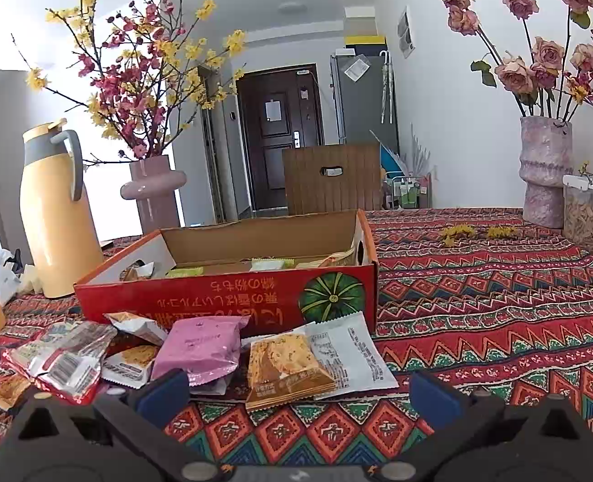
Can you tell how far pixel (244, 448) is from the camera? Use centimetres. Answer in JSON.
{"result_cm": 18.2}
If I'm looking through this camera, how far away is the pink packet? Use centimetres. Answer in JSON.
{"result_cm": 23.7}
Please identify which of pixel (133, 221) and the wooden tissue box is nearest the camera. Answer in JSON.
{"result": null}
Is pixel (171, 178) further away from the camera than pixel (323, 83)? Answer in JSON.
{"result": false}
Estimate the camera's range to the open red cardboard box located at (227, 301). Use centimetres. Answer in JSON.
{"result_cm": 29.8}
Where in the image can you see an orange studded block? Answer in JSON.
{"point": null}
